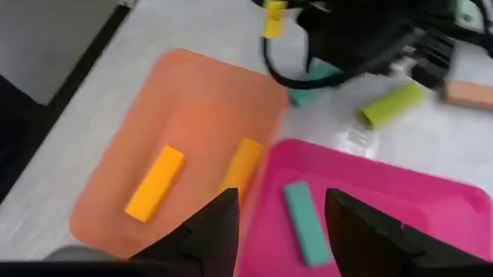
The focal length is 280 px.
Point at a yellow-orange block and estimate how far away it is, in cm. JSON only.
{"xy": [153, 188], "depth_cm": 28.2}
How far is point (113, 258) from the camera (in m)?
0.216
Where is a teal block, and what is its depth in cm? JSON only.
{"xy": [310, 235], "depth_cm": 26.7}
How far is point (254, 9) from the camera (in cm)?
38.2
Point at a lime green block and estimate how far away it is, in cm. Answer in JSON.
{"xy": [391, 105], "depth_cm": 31.9}
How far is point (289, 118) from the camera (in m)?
0.327
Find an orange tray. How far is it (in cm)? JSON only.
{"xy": [207, 104], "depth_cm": 33.2}
